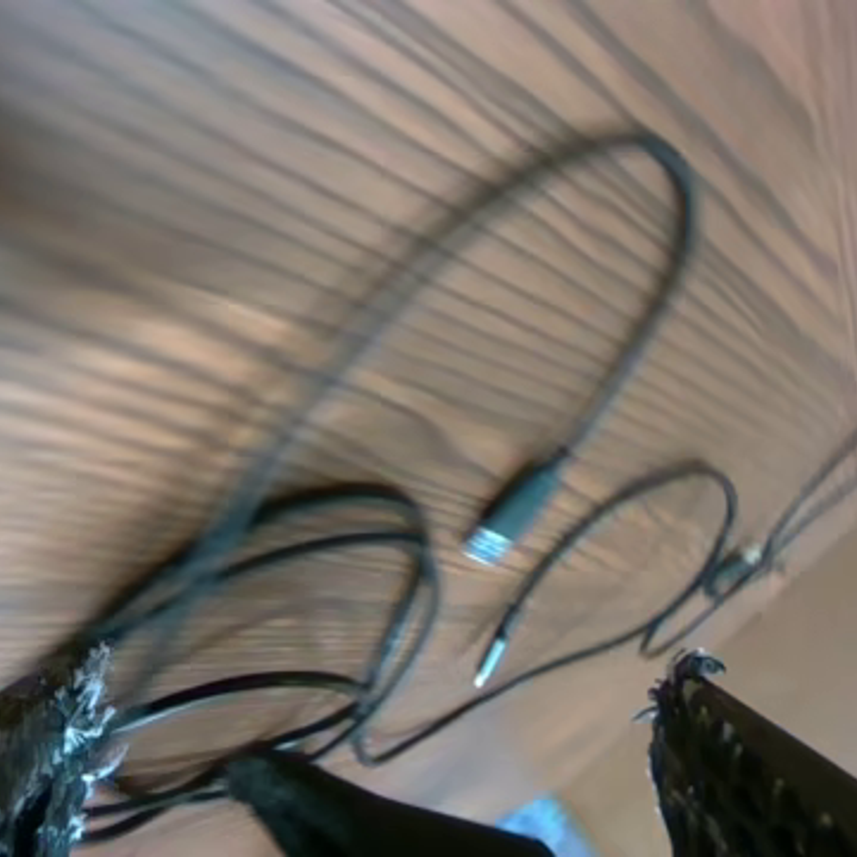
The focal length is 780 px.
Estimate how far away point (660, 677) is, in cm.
81.5
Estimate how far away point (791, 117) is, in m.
0.201
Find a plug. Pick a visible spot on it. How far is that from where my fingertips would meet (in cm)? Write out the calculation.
Where the fingertips would meet: at (375, 704), depth ≈ 9.5 cm
Plug: at (505, 522), depth ≈ 27.3 cm
Ahead = object depth − fingertip depth = 27.3 − 9.5 = 17.8 cm
Right of the fingertips ≈ 4.4 cm
Down from the fingertips ≈ -0.1 cm
Total distance = √(ahead² + right² + down²) = √(17.8² + 4.4² + (-0.1)²) = 18.3 cm
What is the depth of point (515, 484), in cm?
26.0
